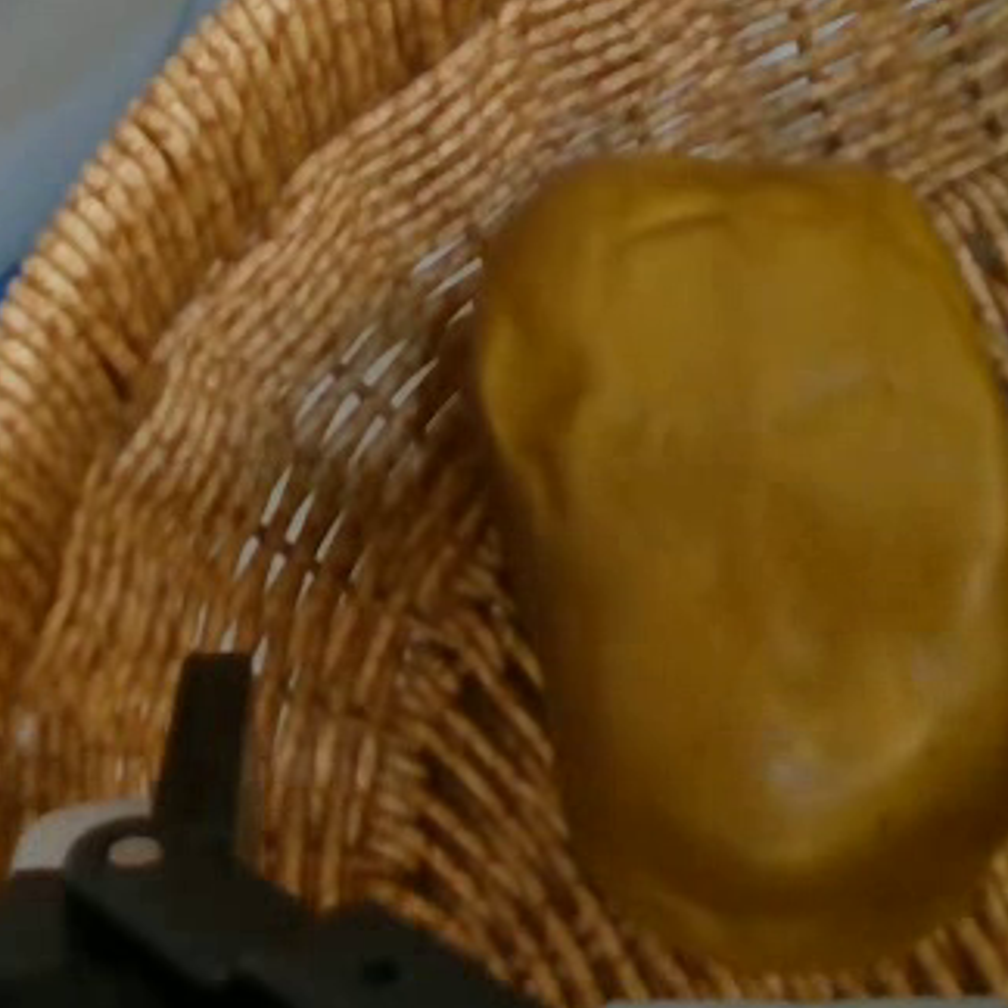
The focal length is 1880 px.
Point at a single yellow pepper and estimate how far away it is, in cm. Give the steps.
Position in the image: (757, 605)
Opposite edges: (694, 160), (854, 969)
Size in pixels = sqrt((854 - 694)^2 + (969 - 160)^2) = 825 px
Physical size ≈ 8.3 cm
Distance = focal length * physical size / size in pixels = 1880 * 8.3 / 825 = 18.9 cm
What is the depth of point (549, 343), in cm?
19.4
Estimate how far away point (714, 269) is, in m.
0.191
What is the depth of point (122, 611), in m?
0.212
